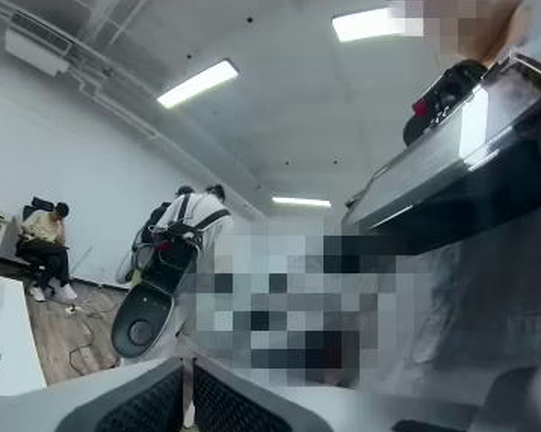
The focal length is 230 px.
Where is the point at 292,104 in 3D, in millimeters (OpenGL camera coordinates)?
(383, 1631, -3408)

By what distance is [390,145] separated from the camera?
368.4 cm

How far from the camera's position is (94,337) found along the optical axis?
4.911 feet

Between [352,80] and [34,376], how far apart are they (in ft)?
11.753

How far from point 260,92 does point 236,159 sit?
1.439 metres

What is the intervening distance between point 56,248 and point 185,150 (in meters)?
2.616

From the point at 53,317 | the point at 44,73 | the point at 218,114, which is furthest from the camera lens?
the point at 218,114

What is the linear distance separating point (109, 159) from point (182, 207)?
261.1cm

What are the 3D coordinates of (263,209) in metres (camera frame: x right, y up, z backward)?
(-0.151, 0.159, -5.444)

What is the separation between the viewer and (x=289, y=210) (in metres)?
4.906

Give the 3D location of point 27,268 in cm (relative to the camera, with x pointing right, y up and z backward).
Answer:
(-303.4, -59.9, -176.6)

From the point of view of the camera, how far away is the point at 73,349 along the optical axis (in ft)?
3.801

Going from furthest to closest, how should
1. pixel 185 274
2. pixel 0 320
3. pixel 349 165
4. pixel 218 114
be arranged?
pixel 349 165 > pixel 218 114 > pixel 185 274 > pixel 0 320

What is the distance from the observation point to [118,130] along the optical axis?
3.013m

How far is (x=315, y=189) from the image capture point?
17.953 ft

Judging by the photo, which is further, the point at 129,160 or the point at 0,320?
the point at 129,160

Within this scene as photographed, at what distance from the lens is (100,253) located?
9.445 ft

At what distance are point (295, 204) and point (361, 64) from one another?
116.29 inches

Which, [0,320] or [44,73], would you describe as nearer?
[0,320]

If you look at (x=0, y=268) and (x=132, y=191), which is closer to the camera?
(x=0, y=268)

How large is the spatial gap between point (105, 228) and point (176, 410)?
3806 millimetres

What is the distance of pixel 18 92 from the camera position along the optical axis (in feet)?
5.637

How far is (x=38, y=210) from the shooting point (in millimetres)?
1869
